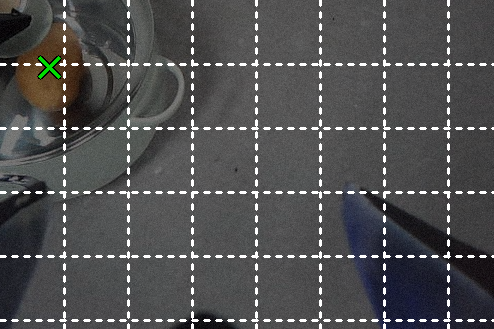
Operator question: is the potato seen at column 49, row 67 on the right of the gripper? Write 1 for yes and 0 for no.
0
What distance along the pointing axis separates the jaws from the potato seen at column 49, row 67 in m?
0.316 metres
